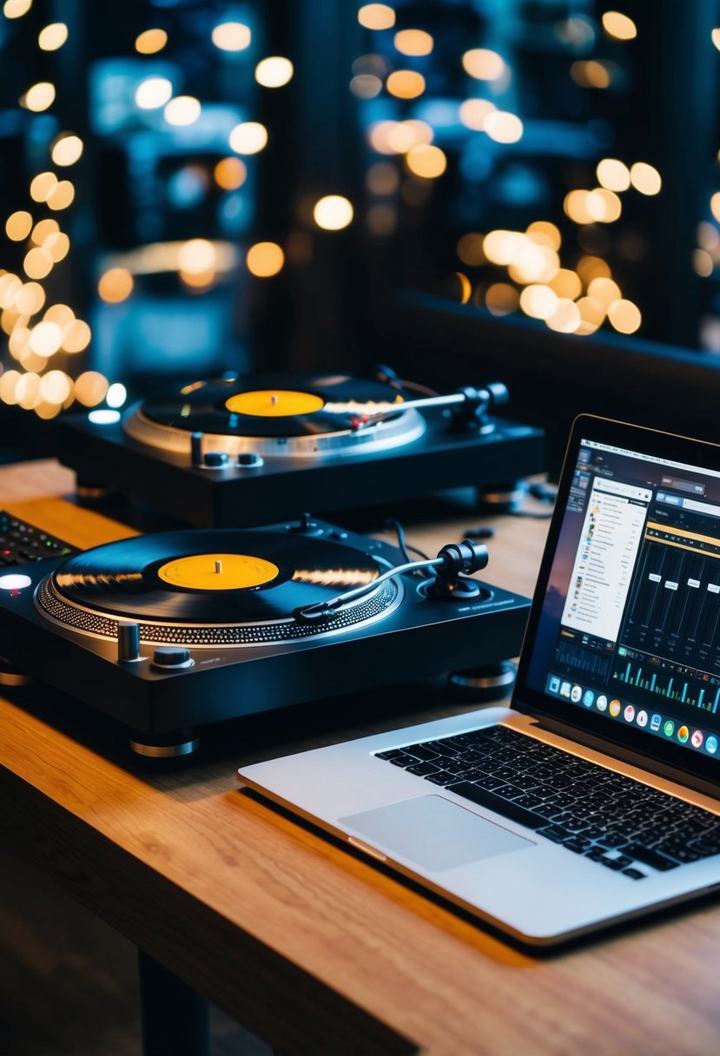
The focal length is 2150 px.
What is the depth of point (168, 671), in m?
1.673
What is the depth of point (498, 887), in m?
1.519
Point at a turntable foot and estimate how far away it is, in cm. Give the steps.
Location: (165, 744)
Edges: (130, 746), (199, 742)
Span in pixels = √((199 − 130)² + (746 − 742)²) = 69 px
Physical span ≈ 5.5 cm
Distance from the camera = focal length × physical span ÷ span in pixels = 2150 × 5.5 ÷ 69 = 171.4 cm
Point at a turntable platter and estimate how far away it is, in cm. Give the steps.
Location: (214, 586)
Edges: (39, 590), (397, 586)
Span in pixels = √((397 − 39)² + (590 − 586)²) = 358 px
Physical span ≈ 30.2 cm
Distance from the camera = focal length × physical span ÷ span in pixels = 2150 × 30.2 ÷ 358 = 181.4 cm
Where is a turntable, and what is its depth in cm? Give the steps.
Location: (297, 445)
Edges: (60, 453), (542, 436)
Span in pixels = √((542 − 60)² + (453 − 436)²) = 482 px
Physical span ≈ 51.0 cm
Distance from the camera = focal length × physical span ÷ span in pixels = 2150 × 51.0 ÷ 482 = 227.5 cm
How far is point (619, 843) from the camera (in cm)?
156.9
